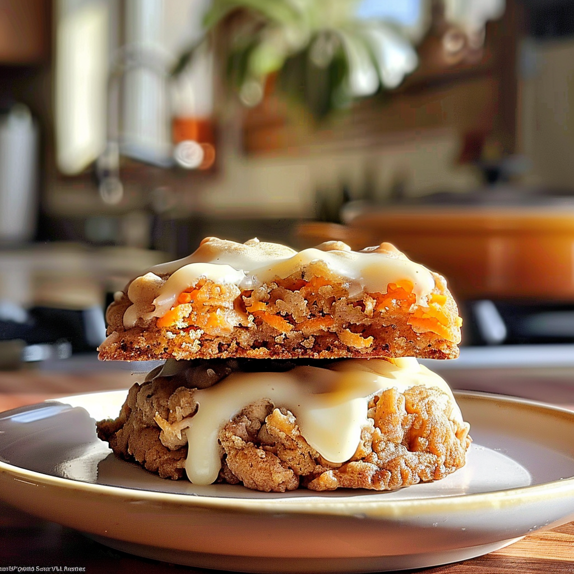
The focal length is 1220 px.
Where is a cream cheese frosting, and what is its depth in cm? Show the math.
Location: (268, 267)
Edge pixels: (133, 281), (424, 267)
Span in the image = sqrt((424 - 133)^2 + (281 - 267)^2) = 291 px
True span: about 6.3 cm
Depth = focal length * true span / span in the image = 1220 * 6.3 / 291 = 26.4 cm
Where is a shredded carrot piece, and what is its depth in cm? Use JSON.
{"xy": [396, 296], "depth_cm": 26.1}
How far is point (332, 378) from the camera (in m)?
0.27
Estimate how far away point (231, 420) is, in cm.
26.3
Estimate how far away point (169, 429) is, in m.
0.26
